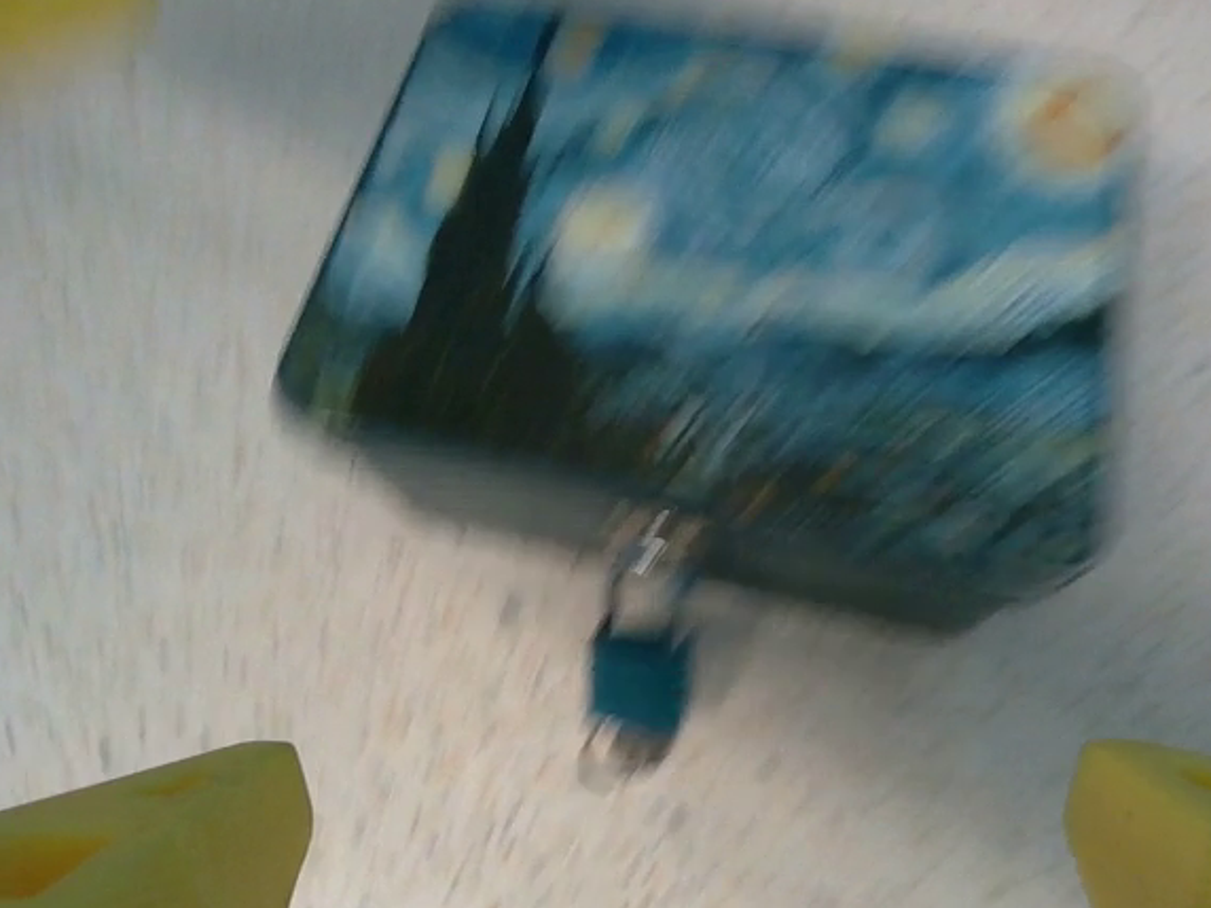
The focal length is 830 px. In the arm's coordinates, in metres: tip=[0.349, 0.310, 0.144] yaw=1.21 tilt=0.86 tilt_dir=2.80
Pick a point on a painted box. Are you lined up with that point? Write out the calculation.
Painted box: at (786, 286)
Where the gripper would land, going straight down: (697, 806)
Error right in the picture ≈ 0.022 m
Error up in the picture ≈ 0.103 m
Picture right, in the arm's axes = (cos(yaw), sin(yaw)) = (cos(1.21), sin(1.21)) = (0.353, 0.936)
Picture up, in the arm's axes = (-sin(yaw), cos(yaw)) = (-0.936, 0.353)
Move = error right × picture right + error up × picture up = 0.022 × (0.353, 0.936) + 0.103 × (-0.936, 0.353) = (-0.089, 0.057) m
Goal = tip + move = (0.349, 0.310) + (-0.089, 0.057) = (0.260, 0.367) m
Distance to move = √((-0.089)² + 0.057²) = 0.106 m
Lined up (within 0.02 m)? 0.106 ≥ 0.02, so no
